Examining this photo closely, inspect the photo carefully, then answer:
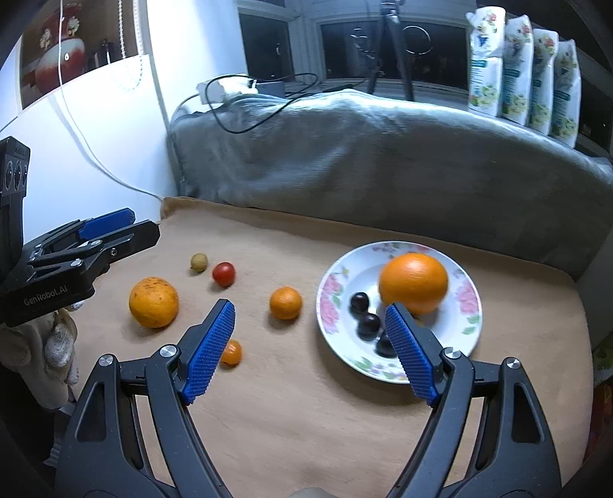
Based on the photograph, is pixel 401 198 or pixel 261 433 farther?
pixel 401 198

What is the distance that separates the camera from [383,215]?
0.306 metres

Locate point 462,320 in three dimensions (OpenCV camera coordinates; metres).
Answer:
(0.160, 0.081, 0.197)

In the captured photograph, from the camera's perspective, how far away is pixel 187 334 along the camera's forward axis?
8.2cm

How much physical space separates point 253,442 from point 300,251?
25.1cm

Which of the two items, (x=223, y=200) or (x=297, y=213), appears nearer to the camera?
(x=297, y=213)

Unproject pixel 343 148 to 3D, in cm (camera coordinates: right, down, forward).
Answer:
(4.3, -11.4, 27.0)

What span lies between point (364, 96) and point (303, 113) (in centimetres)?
8.3

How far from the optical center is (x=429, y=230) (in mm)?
293

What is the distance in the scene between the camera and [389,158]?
25.3 centimetres

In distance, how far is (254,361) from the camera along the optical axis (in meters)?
0.218

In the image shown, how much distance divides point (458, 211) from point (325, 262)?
0.191 m

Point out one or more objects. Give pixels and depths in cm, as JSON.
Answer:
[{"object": "small kumquat", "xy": [231, 353], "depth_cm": 21.1}, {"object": "flowered white plate", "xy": [469, 337], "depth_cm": 17.5}, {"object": "mandarin", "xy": [285, 303], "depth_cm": 24.1}, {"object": "greenish small fruit", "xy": [199, 262], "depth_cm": 32.3}, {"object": "red tomato", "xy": [223, 273], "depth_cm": 29.5}, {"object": "grey blanket", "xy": [383, 153], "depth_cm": 25.2}]

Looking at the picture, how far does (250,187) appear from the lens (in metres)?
0.364

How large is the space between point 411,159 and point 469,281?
15.5 centimetres

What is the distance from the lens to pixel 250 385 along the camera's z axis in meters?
0.197

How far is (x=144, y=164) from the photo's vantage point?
391 millimetres
